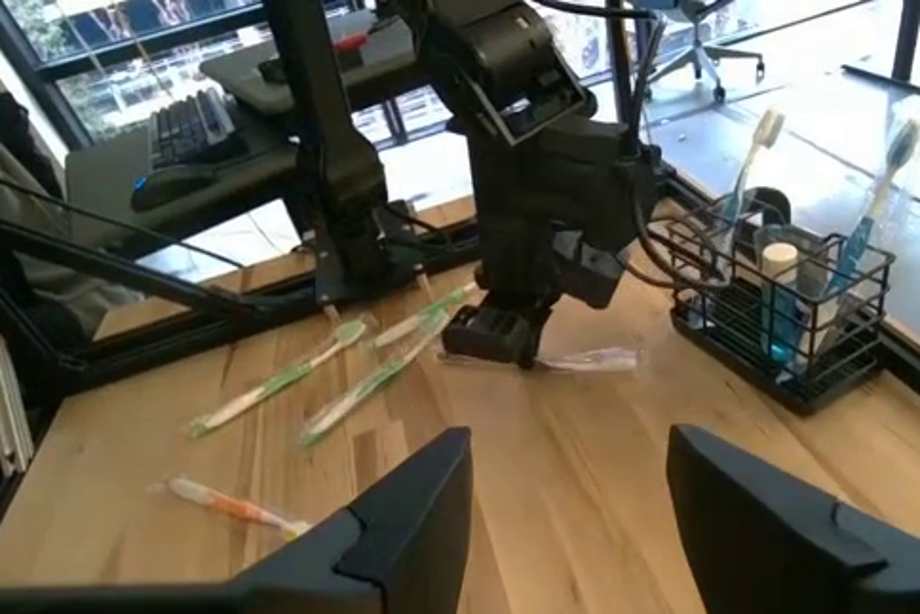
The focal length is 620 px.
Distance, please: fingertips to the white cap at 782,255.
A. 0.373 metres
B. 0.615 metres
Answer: A
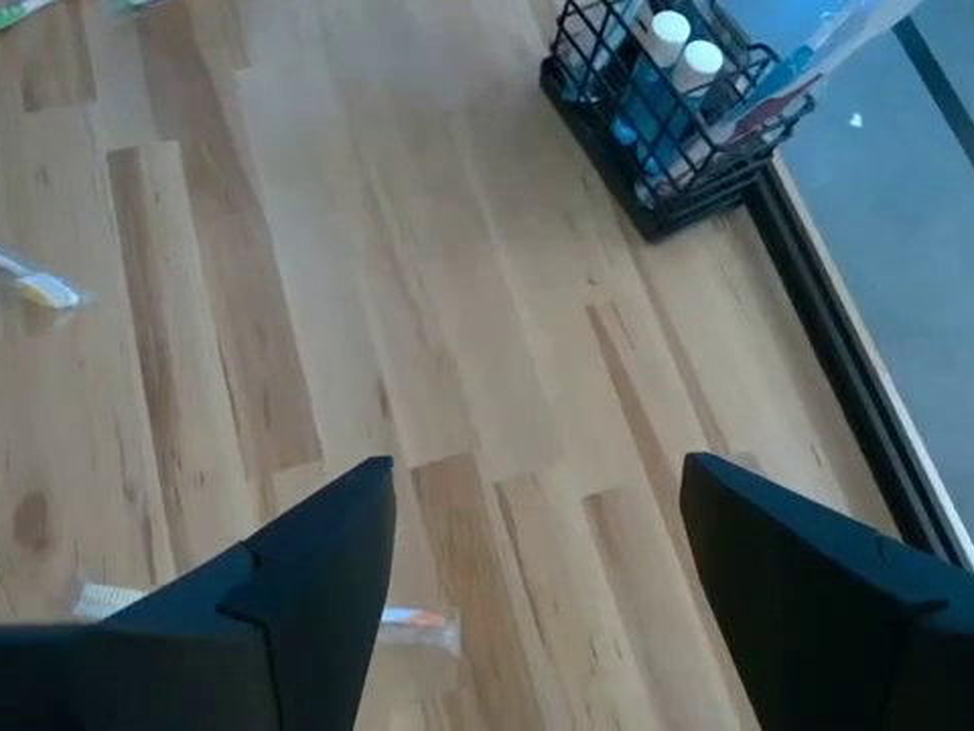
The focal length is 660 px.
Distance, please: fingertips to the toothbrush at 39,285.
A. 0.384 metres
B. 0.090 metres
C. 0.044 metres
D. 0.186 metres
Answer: A
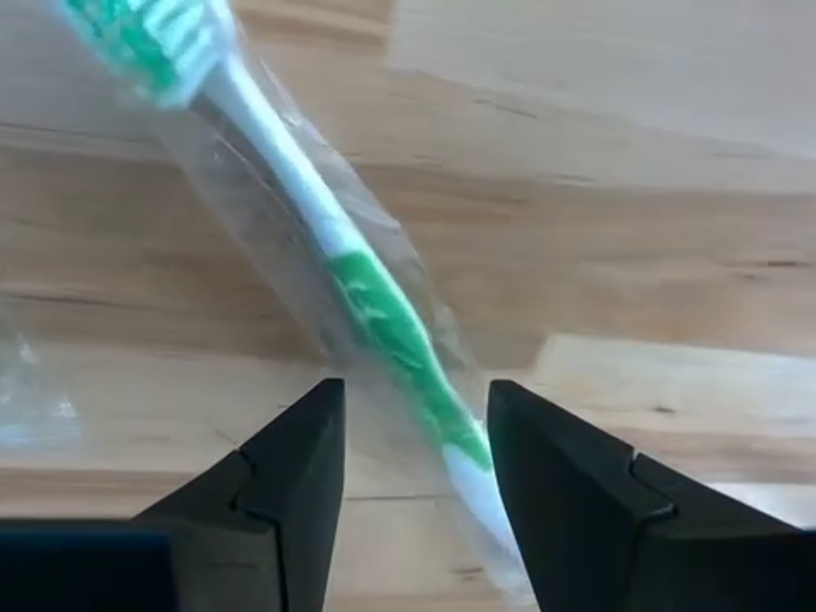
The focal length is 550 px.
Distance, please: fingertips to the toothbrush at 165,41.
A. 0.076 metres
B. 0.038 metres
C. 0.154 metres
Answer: A
